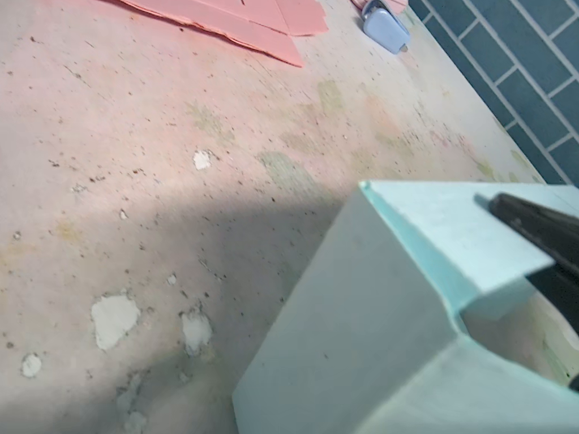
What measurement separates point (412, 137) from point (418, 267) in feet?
1.104

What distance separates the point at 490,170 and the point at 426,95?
112mm

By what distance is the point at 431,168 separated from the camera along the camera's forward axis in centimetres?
39.1

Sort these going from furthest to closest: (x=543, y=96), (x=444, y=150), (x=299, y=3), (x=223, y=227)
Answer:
1. (x=543, y=96)
2. (x=444, y=150)
3. (x=299, y=3)
4. (x=223, y=227)

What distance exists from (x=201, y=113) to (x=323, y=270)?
15.6 centimetres

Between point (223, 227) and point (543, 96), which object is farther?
point (543, 96)

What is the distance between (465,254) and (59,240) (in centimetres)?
14.4

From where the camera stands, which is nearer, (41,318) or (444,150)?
(41,318)

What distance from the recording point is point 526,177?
55.7cm

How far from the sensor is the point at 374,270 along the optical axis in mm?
98

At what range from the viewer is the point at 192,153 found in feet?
0.698

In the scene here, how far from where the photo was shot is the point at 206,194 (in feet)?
0.668

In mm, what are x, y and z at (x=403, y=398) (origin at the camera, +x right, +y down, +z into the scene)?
(25, 38, 85)

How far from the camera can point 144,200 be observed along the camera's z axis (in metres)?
0.179

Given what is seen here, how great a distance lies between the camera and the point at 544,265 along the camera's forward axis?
0.115 metres

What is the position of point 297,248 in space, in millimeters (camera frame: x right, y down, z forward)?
(3, 19, 225)

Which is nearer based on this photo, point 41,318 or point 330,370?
point 330,370

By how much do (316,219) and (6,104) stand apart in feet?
0.573

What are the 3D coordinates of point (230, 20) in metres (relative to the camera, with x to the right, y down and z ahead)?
(-0.048, -0.140, 0.303)

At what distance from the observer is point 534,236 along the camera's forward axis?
4.89 inches

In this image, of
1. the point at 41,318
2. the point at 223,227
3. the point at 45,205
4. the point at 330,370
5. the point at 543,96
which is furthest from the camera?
the point at 543,96

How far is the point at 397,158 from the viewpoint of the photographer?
360mm

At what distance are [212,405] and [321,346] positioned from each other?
68mm
